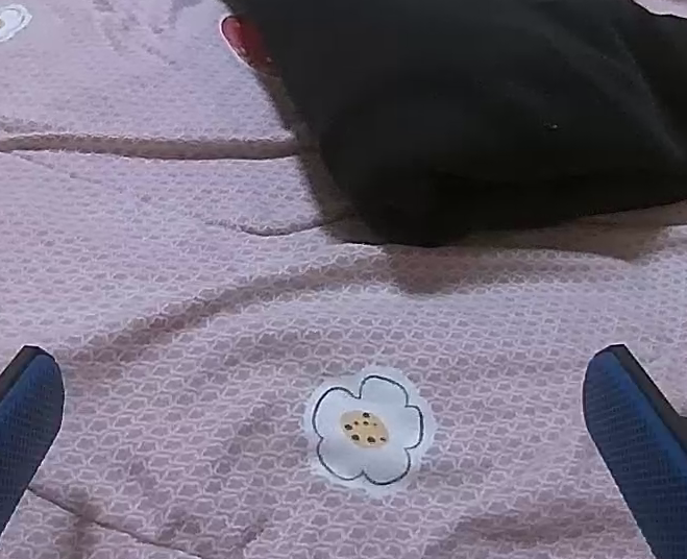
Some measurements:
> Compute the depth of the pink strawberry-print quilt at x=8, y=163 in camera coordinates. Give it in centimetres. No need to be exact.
20 cm
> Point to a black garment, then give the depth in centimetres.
x=477, y=79, 19 cm
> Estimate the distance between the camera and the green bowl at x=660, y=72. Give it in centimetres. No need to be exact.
not visible
